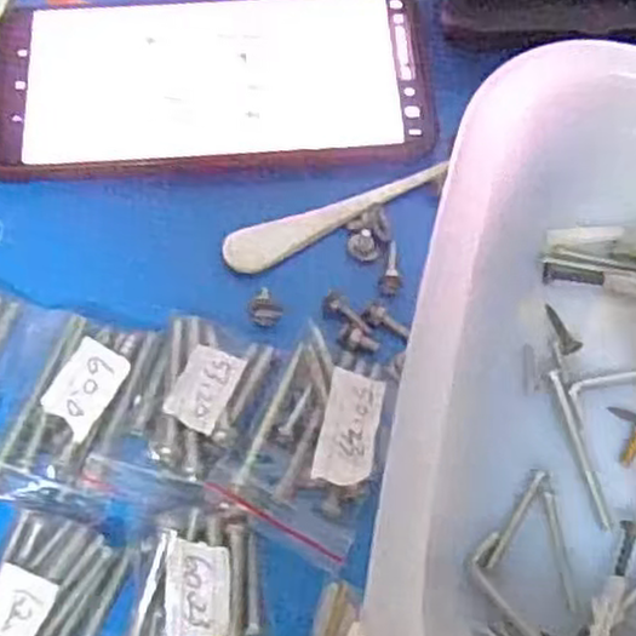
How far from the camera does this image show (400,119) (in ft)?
1.055

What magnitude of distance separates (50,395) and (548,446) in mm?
161

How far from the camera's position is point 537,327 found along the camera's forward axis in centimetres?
30.2

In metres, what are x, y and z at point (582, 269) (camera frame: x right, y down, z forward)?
(0.093, -0.017, 0.309)

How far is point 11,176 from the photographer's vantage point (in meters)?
0.316

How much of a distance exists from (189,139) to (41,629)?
0.546ft

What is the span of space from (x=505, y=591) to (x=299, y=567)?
6.3cm

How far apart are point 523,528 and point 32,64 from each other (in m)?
0.243

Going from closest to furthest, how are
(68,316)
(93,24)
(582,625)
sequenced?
(582,625) → (68,316) → (93,24)

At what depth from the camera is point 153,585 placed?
0.263 m

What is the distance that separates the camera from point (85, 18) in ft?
1.106

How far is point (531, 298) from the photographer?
305 millimetres

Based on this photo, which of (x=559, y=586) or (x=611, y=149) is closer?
(x=559, y=586)

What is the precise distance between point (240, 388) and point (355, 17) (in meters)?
0.156

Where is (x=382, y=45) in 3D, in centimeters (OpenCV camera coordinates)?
(2.5, -10.6, 33.4)

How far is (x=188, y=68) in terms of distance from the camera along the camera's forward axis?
1.074 feet

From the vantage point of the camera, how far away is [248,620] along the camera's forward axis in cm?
26.4

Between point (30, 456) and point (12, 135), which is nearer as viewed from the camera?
point (30, 456)

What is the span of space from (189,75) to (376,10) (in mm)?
79

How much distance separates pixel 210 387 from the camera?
0.932ft

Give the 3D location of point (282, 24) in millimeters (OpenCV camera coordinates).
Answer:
(-14, -116, 339)

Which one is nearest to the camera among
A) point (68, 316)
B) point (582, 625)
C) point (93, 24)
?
point (582, 625)

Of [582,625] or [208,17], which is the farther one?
[208,17]
